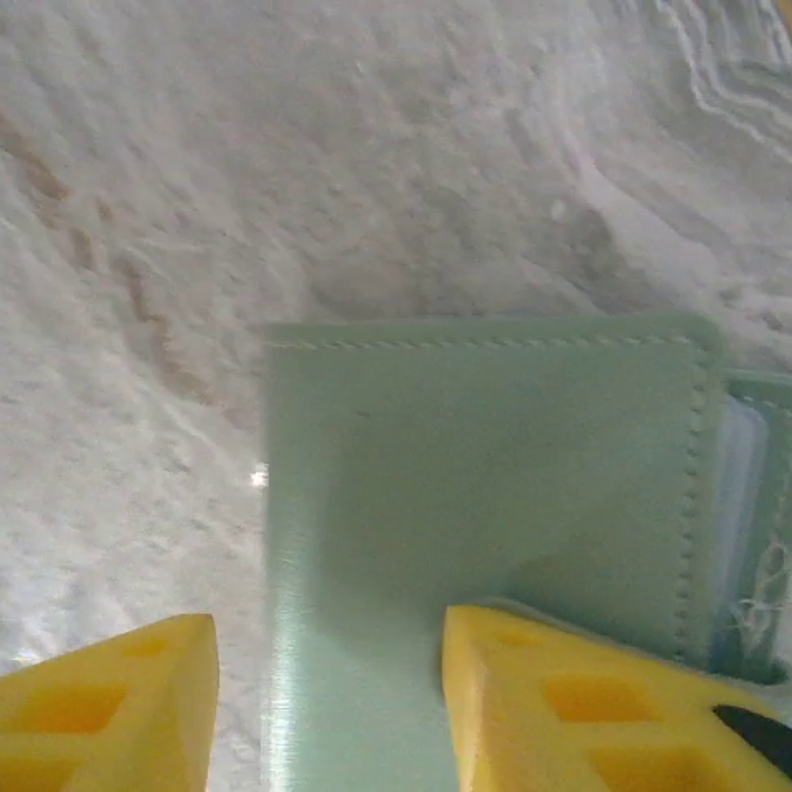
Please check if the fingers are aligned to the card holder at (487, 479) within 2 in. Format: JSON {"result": true}
